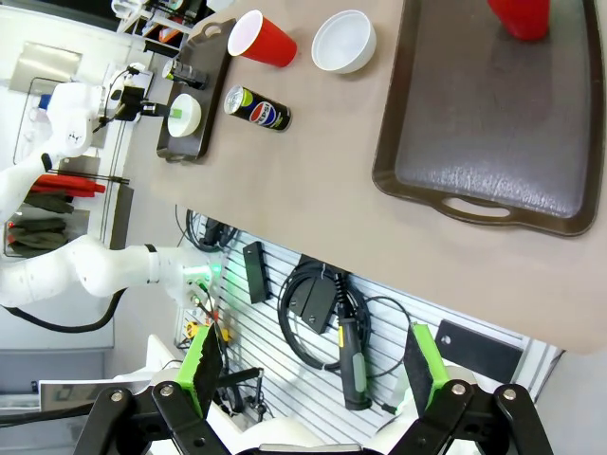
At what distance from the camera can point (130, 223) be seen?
11.562ft

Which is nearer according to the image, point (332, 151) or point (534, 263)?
point (534, 263)

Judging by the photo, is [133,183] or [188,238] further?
[133,183]

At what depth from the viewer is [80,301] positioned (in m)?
3.651

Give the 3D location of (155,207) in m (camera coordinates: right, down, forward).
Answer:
(-1.455, -0.266, 3.047)

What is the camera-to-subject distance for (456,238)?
0.395m

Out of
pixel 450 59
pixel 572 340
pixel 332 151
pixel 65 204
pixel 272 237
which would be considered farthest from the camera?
pixel 65 204

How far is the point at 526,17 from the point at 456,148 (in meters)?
0.190

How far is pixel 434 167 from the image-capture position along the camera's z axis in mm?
416

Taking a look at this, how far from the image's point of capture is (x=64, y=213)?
3360mm

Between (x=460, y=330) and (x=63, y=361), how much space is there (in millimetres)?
5133

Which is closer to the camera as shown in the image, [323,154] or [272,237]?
[323,154]

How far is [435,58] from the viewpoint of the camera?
0.413m

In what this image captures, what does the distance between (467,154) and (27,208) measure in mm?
4227

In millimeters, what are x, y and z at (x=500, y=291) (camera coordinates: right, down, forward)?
(222, 65, 352)

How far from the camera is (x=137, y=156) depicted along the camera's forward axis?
348.7cm

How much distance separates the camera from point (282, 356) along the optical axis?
2.570ft

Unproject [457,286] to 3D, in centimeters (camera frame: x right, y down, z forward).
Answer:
(18.1, 6.3, 38.9)

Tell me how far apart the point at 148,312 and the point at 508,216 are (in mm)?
3501

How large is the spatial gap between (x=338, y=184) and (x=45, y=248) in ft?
13.354

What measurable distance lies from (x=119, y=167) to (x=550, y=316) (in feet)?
14.104

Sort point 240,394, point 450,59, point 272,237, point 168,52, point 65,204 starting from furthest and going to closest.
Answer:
point 65,204 > point 168,52 > point 240,394 > point 272,237 > point 450,59

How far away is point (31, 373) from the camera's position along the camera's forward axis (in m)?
3.376
